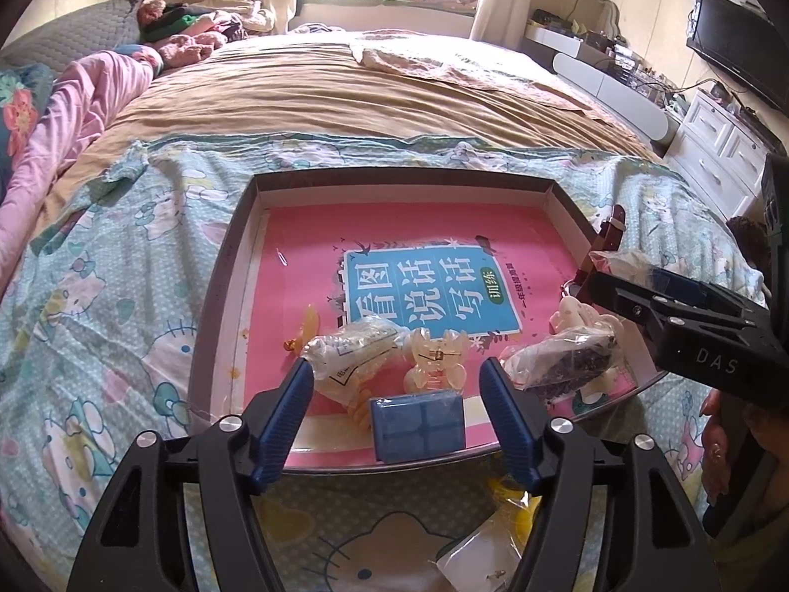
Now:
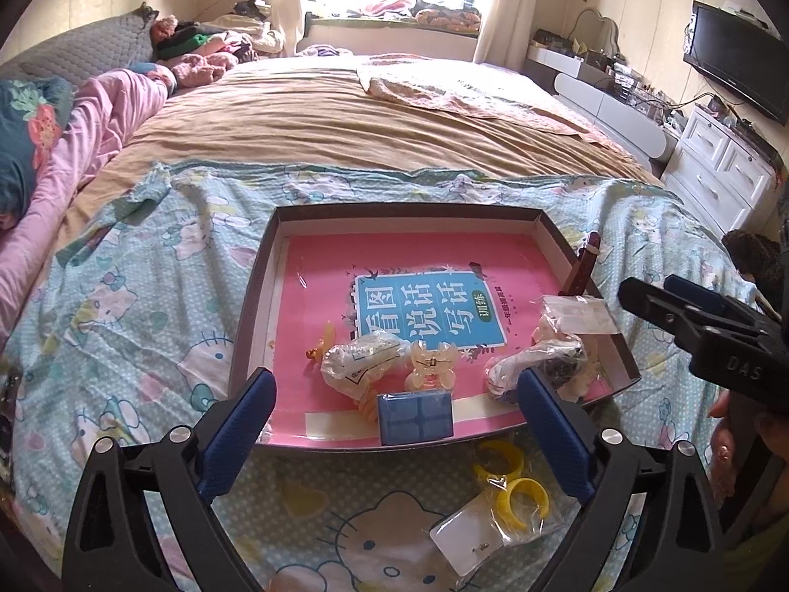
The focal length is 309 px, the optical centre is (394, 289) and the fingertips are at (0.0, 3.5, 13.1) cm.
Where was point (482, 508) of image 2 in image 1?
[498, 530]
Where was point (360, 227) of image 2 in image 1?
[350, 196]
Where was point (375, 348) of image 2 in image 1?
[367, 338]
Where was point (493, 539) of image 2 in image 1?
[510, 565]
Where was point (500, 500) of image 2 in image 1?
[520, 521]
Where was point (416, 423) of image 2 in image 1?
[419, 435]
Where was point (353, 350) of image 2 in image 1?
[338, 343]
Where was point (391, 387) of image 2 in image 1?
[388, 386]
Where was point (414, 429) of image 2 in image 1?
[417, 443]
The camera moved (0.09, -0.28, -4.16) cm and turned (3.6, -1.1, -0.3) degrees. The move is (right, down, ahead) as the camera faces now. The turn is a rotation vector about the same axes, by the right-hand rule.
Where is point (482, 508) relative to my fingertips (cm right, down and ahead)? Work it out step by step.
Match in image 1: (498, 530)
Lens distortion: too large to triangulate
Depth by eye ≈ 14.9 cm
Right of the camera ≈ 5.4 cm
Down from the camera ≈ 13.5 cm
Offset = (right, down, depth) - fingertips = (5.4, 13.5, 14.9) - (0.0, 3.5, 13.1) = (5.4, 10.0, 1.8) cm
Between the fingers? no
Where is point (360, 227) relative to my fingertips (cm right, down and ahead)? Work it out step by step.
Match in image 1: (350, 196)
Lens distortion: too large to triangulate
Depth by eye ≈ 31.8 cm
Right of the camera ≈ -3.6 cm
Down from the camera ≈ -6.5 cm
Offset = (right, down, depth) - fingertips = (-3.6, -6.5, 31.8) - (0.0, 3.5, 13.1) = (-3.6, -10.0, 18.7) cm
Between the fingers? no
